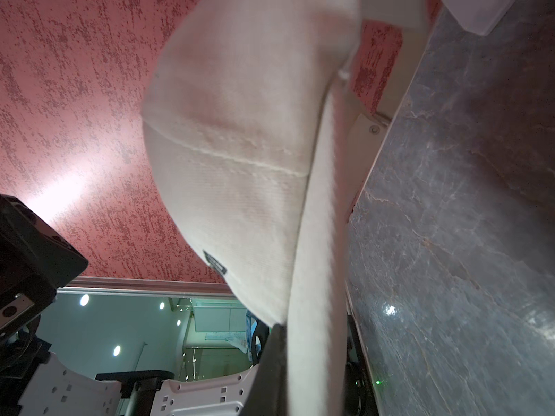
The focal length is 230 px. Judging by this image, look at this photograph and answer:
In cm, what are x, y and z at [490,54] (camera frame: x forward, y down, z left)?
(19.8, -12.9, -19.2)

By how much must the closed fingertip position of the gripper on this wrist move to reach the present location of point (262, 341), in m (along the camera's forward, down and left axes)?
(0.571, 0.301, 0.045)

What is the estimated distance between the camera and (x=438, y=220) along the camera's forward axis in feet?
0.800

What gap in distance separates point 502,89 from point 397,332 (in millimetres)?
269

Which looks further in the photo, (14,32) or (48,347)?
(14,32)

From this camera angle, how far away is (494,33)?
19.5 cm

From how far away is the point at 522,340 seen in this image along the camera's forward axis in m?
0.161

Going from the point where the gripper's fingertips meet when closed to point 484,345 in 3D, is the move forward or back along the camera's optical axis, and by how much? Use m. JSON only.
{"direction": "forward", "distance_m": 0.092}

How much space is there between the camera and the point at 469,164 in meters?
0.212

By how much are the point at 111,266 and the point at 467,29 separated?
2.786ft

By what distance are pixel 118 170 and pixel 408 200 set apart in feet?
1.737

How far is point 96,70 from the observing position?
1.232ft

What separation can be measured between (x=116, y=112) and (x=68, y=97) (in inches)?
2.74

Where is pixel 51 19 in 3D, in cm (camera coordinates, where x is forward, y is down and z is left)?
(33.6, -24.5, 31.5)

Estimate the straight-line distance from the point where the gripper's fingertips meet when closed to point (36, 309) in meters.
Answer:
0.188

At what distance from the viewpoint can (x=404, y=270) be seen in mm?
292

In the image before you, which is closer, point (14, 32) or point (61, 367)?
point (61, 367)

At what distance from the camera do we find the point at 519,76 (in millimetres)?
174

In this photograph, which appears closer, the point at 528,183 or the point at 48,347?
the point at 528,183

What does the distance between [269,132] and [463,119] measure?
0.251 metres

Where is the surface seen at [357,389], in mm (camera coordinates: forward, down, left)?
(355, 258, -124)

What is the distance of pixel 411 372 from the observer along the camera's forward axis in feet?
0.876

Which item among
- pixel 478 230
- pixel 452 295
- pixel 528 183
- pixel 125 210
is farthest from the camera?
pixel 125 210

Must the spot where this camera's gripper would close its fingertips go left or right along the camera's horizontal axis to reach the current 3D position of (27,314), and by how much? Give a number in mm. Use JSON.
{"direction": "left", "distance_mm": 173}

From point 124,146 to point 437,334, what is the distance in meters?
0.555

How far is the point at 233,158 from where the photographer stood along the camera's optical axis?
0.237 ft

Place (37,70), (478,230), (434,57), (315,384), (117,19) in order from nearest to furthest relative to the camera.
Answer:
(315,384) → (478,230) → (434,57) → (117,19) → (37,70)
